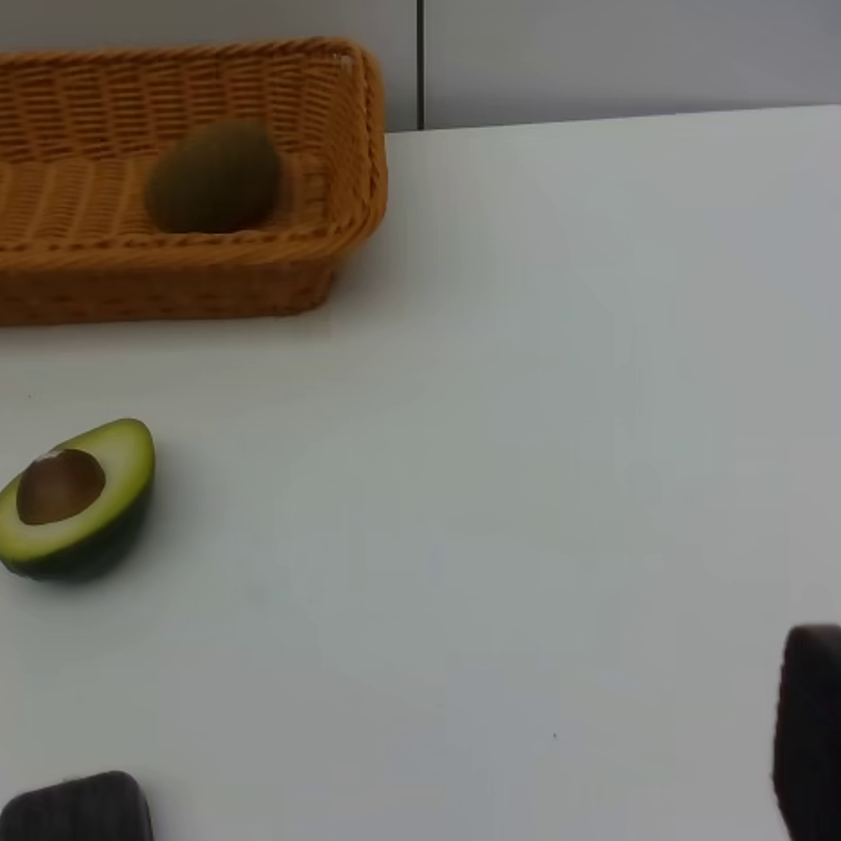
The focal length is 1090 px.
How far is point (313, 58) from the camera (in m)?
0.625
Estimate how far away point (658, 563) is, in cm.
44.6
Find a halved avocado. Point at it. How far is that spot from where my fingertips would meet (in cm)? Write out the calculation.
Where the fingertips would meet: at (357, 683), depth ≈ 12.0 cm
Halved avocado: at (70, 496), depth ≈ 43.8 cm
Forward = object depth - fingertip depth = 43.8 - 12.0 = 31.8 cm
Right of the fingertips ≈ -10.8 cm
Down from the fingertips ≈ 0.4 cm
Straight-line distance = √(forward² + right² + down²) = √(31.8² + (-10.8)² + 0.4²) = 33.6 cm
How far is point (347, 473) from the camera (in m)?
0.487
